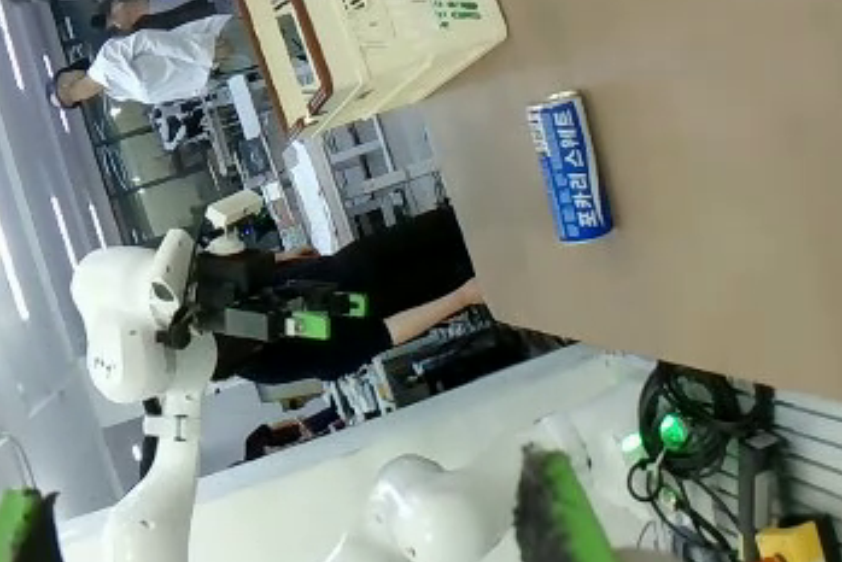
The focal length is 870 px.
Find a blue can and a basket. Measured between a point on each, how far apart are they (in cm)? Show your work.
Blue can: at (560, 136), depth ~ 75.5 cm
Basket: at (367, 3), depth ~ 84.6 cm
Gap in the image plane ~ 22.2 cm
Depth gap = 84.6 - 75.5 = 9.1 cm
Total distance = sqrt(gap in the image plane**2 + depth gap**2) = sqrt(22.2**2 + 9.1**2) = 24.0 cm
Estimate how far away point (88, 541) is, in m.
1.938
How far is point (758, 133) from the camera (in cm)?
52.6
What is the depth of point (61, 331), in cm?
550.5
